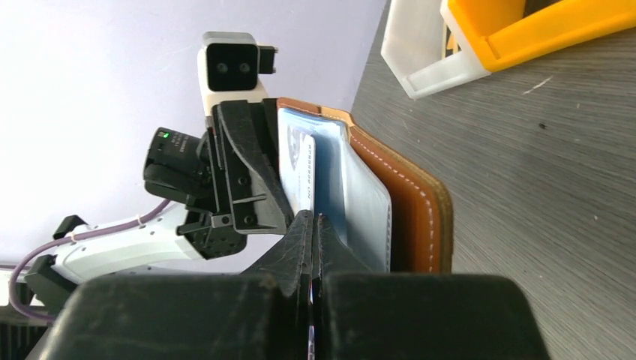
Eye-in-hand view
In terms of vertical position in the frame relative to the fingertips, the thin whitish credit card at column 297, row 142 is further up.
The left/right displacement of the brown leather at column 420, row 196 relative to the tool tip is 3 centimetres to the right.
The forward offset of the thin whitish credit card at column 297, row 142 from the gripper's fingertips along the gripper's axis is 3 centimetres.
